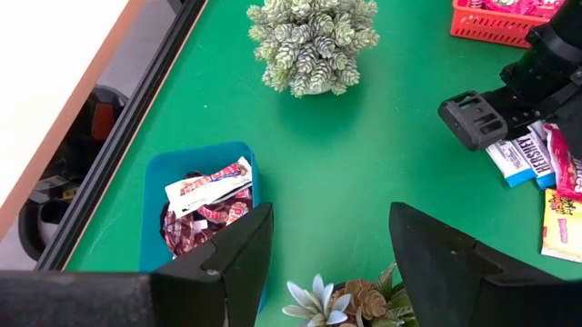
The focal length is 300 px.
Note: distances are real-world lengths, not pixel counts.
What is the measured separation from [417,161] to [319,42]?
0.186m

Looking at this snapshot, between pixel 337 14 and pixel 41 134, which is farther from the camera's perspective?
pixel 41 134

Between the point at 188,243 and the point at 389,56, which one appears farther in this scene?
the point at 389,56

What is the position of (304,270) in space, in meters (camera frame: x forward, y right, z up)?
(0.337, 0.012, -0.119)

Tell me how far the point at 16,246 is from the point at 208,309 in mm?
1386

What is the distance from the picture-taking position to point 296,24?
30.9 cm

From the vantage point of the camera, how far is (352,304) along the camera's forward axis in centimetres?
23.9

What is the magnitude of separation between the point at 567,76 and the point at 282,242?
307mm

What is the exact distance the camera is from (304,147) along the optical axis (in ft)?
1.281

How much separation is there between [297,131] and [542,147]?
291mm

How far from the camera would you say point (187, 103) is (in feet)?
1.452

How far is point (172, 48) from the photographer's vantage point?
478 mm

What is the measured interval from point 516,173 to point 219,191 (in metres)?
0.341

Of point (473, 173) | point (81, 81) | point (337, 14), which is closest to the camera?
point (337, 14)

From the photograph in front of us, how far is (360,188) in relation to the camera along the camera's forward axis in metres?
0.362

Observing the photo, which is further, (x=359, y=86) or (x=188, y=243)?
(x=359, y=86)

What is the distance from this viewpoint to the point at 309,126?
400 mm

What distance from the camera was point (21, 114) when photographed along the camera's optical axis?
1.472ft

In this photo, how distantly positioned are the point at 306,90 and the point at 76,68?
0.400m

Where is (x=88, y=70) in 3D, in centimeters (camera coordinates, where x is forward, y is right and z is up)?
(47.1, -33.1, 15.6)

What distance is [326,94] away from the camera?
0.414 metres

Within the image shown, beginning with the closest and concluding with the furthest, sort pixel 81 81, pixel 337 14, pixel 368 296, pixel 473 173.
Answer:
pixel 368 296, pixel 337 14, pixel 473 173, pixel 81 81

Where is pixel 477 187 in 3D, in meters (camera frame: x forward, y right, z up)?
(0.343, 0.216, -0.025)
